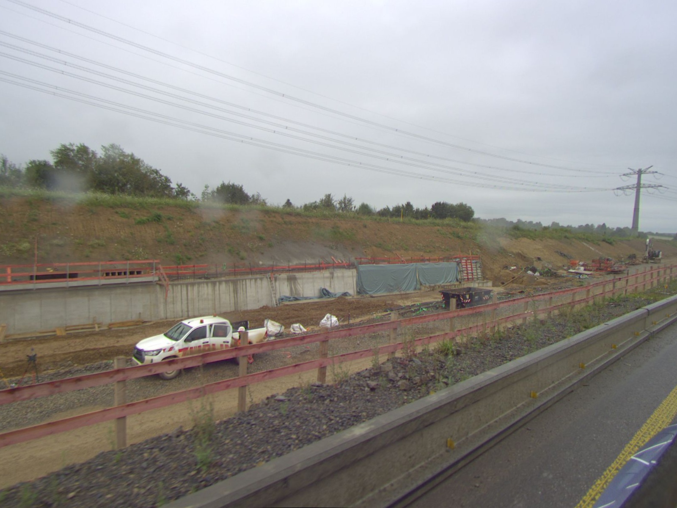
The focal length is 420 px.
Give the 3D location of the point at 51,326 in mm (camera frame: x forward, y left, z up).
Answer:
(24098, 17244, -4211)

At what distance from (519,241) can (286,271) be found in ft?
187

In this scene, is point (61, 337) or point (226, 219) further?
point (226, 219)

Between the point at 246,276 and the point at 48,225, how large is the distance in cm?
1500

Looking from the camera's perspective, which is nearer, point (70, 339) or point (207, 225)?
point (70, 339)

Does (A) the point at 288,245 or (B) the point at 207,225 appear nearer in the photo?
(B) the point at 207,225

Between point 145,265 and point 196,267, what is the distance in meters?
3.91

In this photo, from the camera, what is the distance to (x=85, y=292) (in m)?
25.5

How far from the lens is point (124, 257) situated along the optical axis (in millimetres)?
30224

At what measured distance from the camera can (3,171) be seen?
38.7 metres

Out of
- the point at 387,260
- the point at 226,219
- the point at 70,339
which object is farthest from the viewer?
the point at 387,260

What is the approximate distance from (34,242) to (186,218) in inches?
502

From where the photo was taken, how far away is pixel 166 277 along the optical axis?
2850 centimetres

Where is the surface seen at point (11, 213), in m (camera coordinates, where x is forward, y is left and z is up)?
(28.94, 23.87, 2.86)

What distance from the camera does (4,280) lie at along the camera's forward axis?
73.4 feet

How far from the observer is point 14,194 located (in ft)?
101

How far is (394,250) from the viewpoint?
5171cm

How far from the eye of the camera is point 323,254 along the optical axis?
143ft

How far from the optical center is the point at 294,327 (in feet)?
77.2

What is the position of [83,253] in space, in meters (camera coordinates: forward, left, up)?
(28.67, 18.15, -0.01)

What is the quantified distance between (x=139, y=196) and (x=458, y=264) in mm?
38876

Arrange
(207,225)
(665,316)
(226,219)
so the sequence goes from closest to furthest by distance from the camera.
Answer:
(665,316), (207,225), (226,219)

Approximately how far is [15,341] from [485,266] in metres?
57.6
